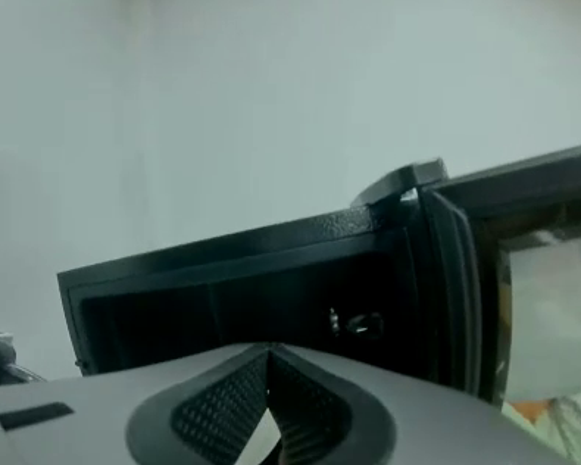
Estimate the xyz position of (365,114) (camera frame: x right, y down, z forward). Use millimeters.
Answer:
(238, -372, 640)

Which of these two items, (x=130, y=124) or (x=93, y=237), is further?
(x=130, y=124)

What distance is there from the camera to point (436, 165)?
0.116 meters

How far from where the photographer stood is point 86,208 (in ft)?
1.695

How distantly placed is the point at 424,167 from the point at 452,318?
0.085 meters

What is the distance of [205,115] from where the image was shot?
0.683m

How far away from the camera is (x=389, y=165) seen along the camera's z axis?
24.84 inches

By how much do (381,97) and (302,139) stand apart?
0.301 metres

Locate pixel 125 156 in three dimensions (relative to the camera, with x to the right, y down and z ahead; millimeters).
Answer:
(-617, -292, 693)

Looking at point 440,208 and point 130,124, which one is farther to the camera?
point 130,124

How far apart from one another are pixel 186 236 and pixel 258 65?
645mm

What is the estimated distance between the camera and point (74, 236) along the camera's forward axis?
18.17 inches

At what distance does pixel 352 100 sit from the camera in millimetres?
645

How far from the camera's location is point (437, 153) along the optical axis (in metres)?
0.619

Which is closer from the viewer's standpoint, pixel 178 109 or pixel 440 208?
pixel 440 208

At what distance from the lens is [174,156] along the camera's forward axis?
68.2 centimetres

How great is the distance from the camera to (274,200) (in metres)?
0.653

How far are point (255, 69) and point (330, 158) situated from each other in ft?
1.394

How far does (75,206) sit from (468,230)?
0.805 metres

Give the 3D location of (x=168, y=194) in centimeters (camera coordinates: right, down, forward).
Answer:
(-40.6, -12.8, 67.6)

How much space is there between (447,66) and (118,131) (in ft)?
4.197

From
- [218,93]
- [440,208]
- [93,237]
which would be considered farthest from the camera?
[218,93]

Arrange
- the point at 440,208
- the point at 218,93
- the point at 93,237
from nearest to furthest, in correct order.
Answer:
the point at 440,208 < the point at 93,237 < the point at 218,93
